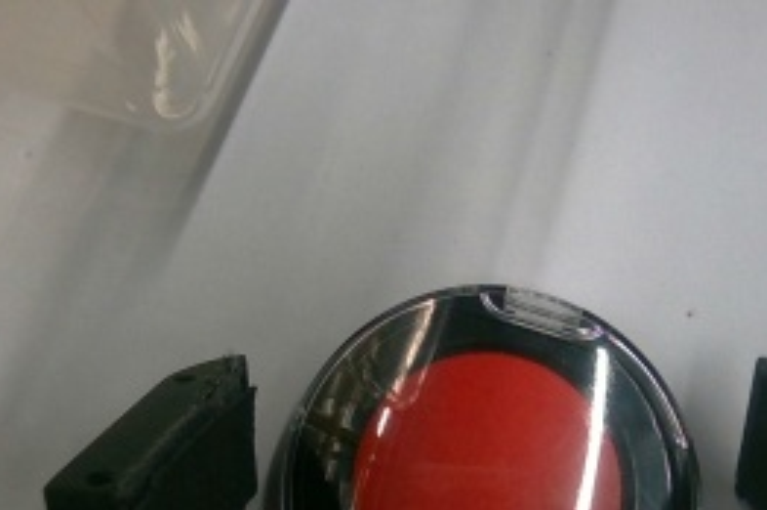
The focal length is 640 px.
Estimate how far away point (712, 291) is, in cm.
11.5
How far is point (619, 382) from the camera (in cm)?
10.2
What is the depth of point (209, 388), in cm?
7.8
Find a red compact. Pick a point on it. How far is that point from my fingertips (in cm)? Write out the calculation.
Where the fingertips would meet: at (496, 394), depth ≈ 11.4 cm
Red compact: at (490, 461), depth ≈ 9.8 cm
Forward = object depth - fingertip depth = 9.8 - 11.4 = -1.6 cm
Right of the fingertips ≈ -0.2 cm
Down from the fingertips ≈ 0.9 cm
Distance = sqrt(forward^2 + right^2 + down^2) = sqrt((-1.6)^2 + (-0.2)^2 + 0.9^2) = 1.8 cm
